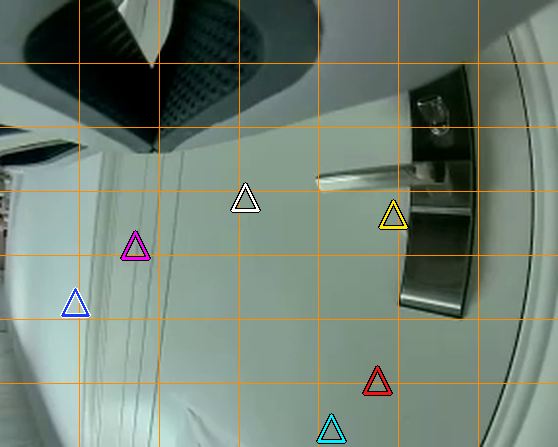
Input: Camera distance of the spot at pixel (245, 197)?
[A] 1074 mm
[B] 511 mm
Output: [B] 511 mm
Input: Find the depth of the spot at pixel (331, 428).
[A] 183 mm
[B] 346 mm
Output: [B] 346 mm
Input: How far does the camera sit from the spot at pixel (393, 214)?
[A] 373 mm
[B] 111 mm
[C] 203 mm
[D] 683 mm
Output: [A] 373 mm
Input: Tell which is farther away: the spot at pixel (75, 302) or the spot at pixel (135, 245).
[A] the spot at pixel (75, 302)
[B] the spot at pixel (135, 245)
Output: [A] the spot at pixel (75, 302)
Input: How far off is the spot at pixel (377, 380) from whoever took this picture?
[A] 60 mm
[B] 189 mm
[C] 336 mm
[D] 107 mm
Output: [C] 336 mm
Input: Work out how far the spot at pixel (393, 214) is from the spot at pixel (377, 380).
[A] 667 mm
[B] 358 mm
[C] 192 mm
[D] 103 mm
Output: [C] 192 mm
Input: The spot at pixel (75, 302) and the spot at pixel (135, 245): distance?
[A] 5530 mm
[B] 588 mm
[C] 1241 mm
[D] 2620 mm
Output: [B] 588 mm
